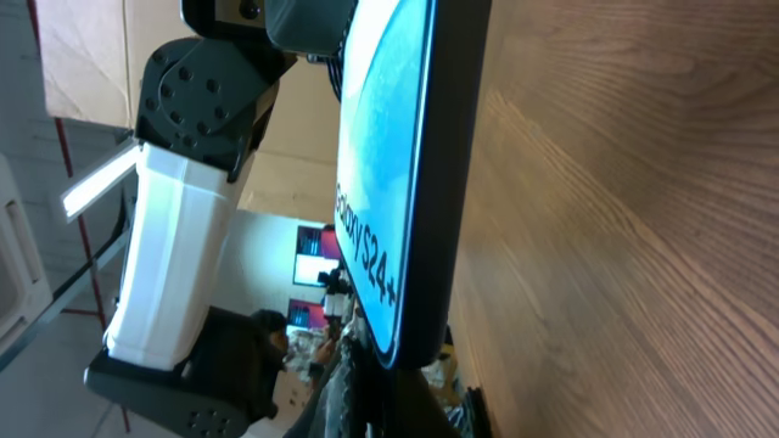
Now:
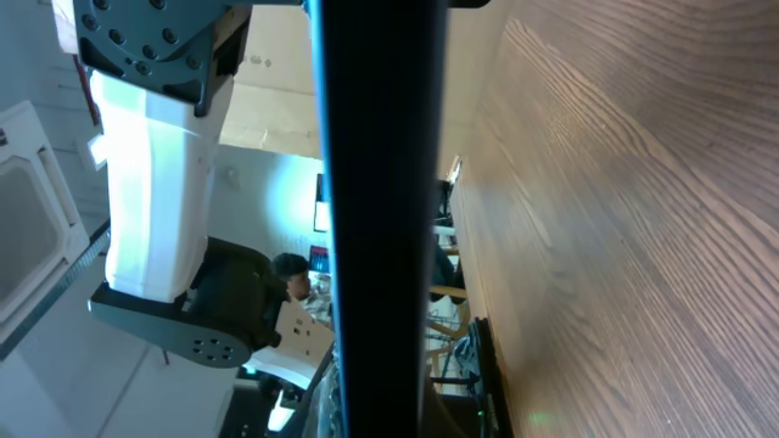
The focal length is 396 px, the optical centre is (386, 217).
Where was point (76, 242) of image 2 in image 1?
[37, 300]
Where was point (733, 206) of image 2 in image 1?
[727, 296]
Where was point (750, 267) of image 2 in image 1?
[752, 359]
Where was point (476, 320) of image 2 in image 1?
[469, 390]
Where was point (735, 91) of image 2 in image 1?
[715, 186]
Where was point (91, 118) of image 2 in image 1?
[66, 170]
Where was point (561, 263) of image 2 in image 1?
[556, 336]
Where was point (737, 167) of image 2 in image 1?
[725, 258]
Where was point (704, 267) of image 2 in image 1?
[704, 354]
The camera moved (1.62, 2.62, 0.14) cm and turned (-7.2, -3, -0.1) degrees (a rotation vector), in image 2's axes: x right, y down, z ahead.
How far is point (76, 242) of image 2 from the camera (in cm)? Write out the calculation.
Same point in image 1: (37, 300)
Lens distortion: small
With the camera's turn undone = (37, 300) rotated by (7.2, 3, 0.1) degrees = (78, 246)
Parallax in y = 246 − 242 = 4 px, too small to triangulate
Depth by eye ≈ 259.4 cm
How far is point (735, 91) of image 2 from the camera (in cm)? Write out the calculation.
Same point in image 1: (715, 186)
Lens distortion: small
With the camera's turn undone = (715, 186) rotated by (7.2, 3, 0.1) degrees = (758, 133)
Parallax in y = 133 − 91 = 42 px
Pixels from centre = 133 − 217 = -84 px
Depth = (focal length × move down − pixels from centre × move ahead) / parallax = (396 × 2.62 − (-84) × 0.14) / 42 = (1037.52 − (-11.76)) / 42 = 1049.28 / 42 = 25.0 cm
